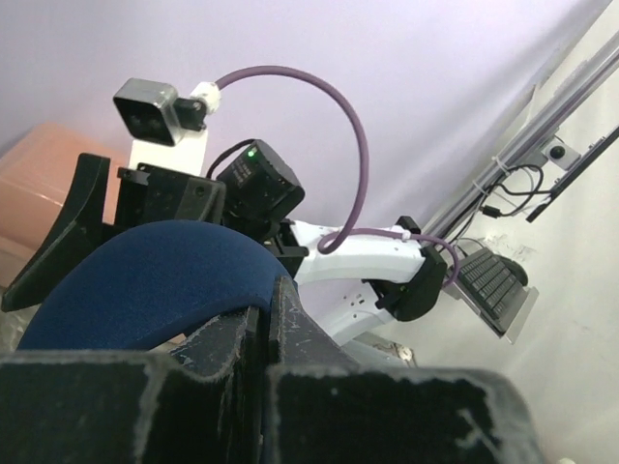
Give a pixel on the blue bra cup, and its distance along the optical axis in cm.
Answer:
(150,286), 11.9 cm

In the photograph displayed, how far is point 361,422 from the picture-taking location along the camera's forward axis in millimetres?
31

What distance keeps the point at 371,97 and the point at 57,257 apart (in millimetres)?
611

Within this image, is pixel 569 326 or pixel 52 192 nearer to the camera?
pixel 52 192

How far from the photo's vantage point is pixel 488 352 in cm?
155.0

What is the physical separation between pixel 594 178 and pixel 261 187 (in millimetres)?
1066

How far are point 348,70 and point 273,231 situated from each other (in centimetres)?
42.3

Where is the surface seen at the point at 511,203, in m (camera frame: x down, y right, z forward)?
(-0.047, 0.332, 0.705)

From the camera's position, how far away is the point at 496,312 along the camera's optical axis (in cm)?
77.5

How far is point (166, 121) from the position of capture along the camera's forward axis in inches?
11.34

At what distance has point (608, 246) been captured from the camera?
4.171 ft

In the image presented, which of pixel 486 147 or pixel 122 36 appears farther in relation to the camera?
pixel 486 147

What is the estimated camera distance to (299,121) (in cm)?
73.8

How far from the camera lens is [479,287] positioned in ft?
2.633

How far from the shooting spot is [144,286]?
0.119 metres

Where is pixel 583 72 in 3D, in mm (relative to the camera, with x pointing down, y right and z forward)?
(-267, 457, 716)

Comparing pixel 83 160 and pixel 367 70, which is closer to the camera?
pixel 83 160

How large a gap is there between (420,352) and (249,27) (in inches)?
48.78
